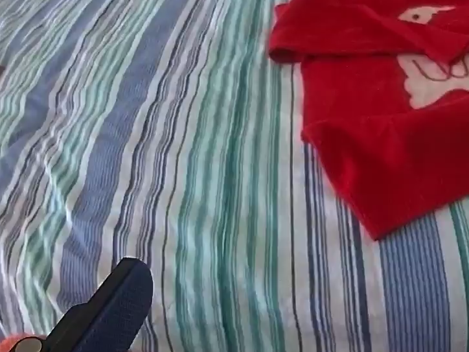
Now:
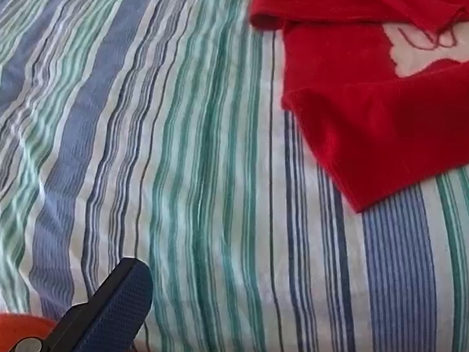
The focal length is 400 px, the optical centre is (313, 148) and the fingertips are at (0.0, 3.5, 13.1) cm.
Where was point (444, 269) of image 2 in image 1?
[458, 291]
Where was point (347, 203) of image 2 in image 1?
[365, 231]
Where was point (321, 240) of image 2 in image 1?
[340, 266]
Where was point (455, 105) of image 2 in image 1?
[468, 135]
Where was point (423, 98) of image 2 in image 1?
[437, 128]
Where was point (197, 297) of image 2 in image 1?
[221, 321]
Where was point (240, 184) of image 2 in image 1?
[263, 214]
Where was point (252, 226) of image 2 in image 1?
[275, 254]
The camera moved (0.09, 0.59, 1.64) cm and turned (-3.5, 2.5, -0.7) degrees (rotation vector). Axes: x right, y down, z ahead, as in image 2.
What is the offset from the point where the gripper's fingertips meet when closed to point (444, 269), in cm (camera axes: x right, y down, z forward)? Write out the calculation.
Same point in image 1: (458, 291)
Lens distortion: too large to triangulate
Estimated depth ≈ 26.7 cm
Right of the camera ≈ 9.4 cm
Down from the camera ≈ 8.7 cm
From the fingertips = (right, down, depth) - fingertips = (9.4, 8.7, 26.7) - (0.0, 3.5, 13.1) = (9.4, 5.2, 13.6) cm
Would the fingertips close on that exact spot? no
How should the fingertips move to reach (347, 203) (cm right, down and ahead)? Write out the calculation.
Same point in image 1: (365, 231)
Lens distortion: small
With the camera's turn undone = (365, 231) rotated by (3.5, -2.5, 0.7) degrees = (346, 206)
Parallax in y = 206 - 203 = 3 px, too small to triangulate
Estimated depth ≈ 30.4 cm
Right of the camera = (x - centre x) × depth / focal length = (347 - 313) × 30.4 / 400 = 2.6 cm
Down from the camera = (y - centre y) × depth / focal length = (203 - 148) × 30.4 / 400 = 4.2 cm
From the fingertips = (right, down, depth) - fingertips = (2.6, 4.2, 30.4) - (0.0, 3.5, 13.1) = (2.6, 0.7, 17.3) cm
Would the fingertips close on that exact spot? no
